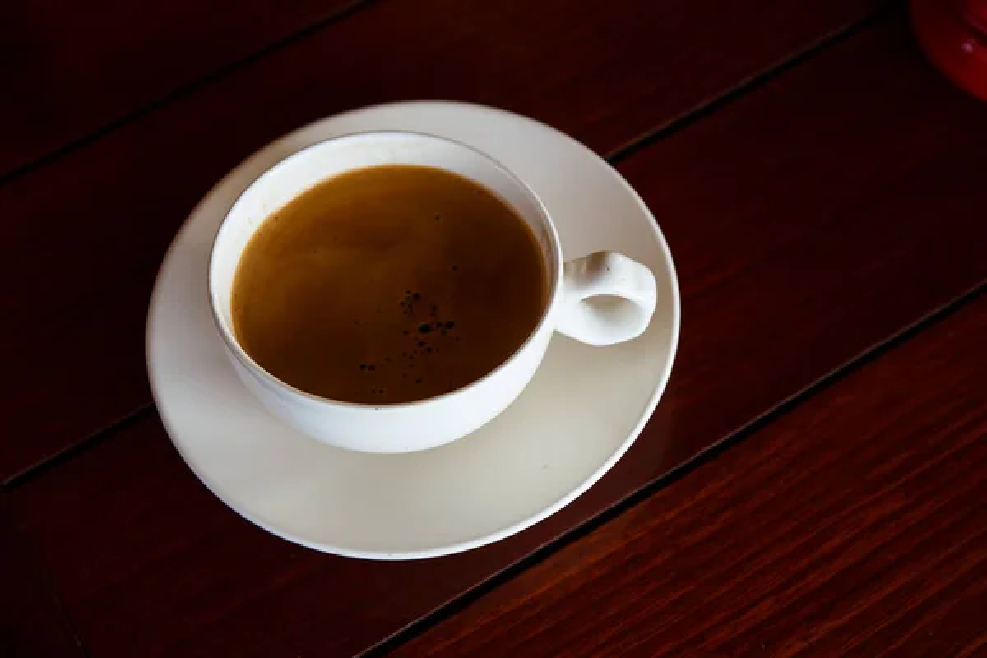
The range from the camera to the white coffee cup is 41.2 cm.
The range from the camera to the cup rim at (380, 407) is 39.9 cm.
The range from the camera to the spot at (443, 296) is 44.3 cm.
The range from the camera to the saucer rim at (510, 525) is 42.2 cm.
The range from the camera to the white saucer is 43.3 cm.
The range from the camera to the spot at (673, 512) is 45.6 cm.
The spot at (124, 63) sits 52.1 cm from the camera.
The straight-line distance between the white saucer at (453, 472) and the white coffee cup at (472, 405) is 2.9 cm.
